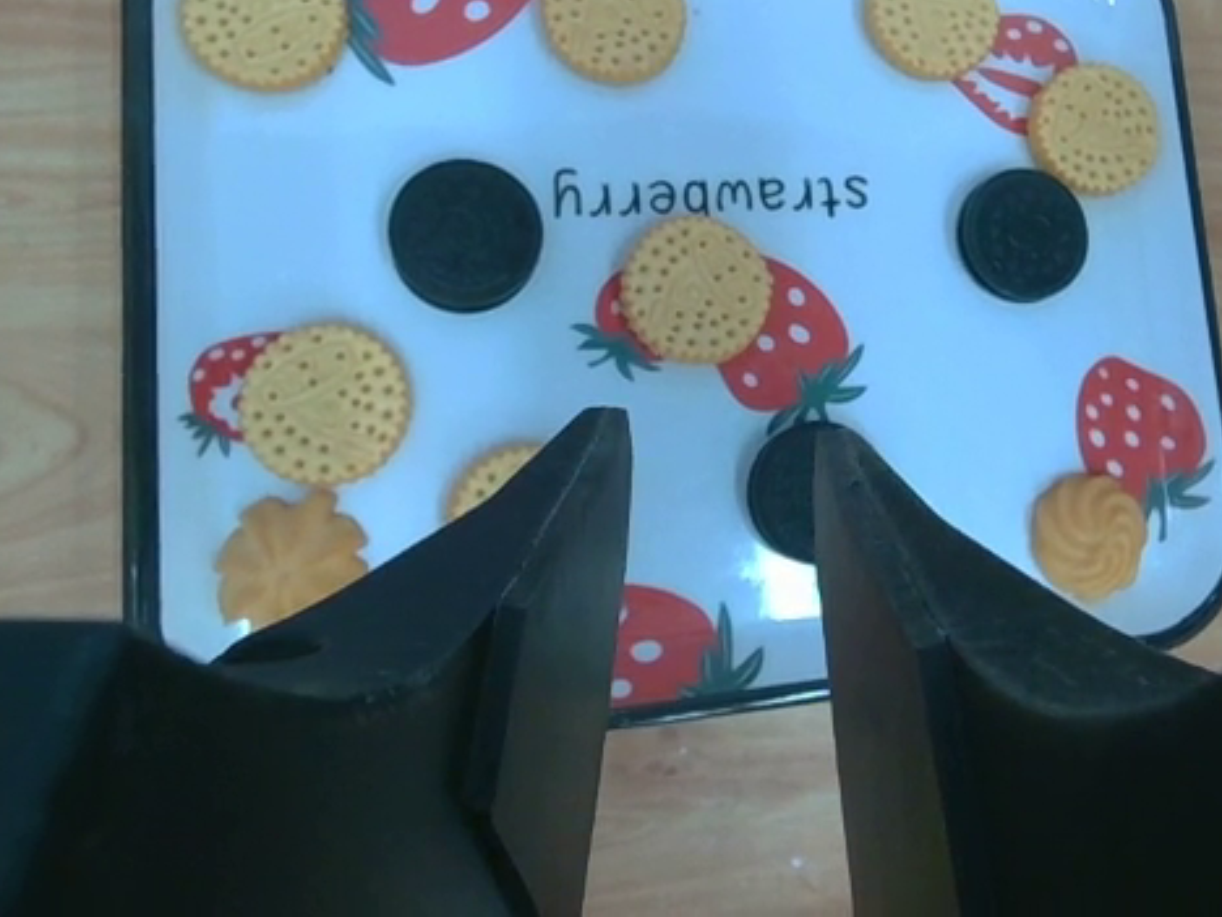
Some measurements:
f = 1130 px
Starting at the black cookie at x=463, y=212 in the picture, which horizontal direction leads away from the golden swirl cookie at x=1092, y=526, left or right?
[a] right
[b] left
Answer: b
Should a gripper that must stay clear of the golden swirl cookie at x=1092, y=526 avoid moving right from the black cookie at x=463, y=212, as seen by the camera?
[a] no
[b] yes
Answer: b
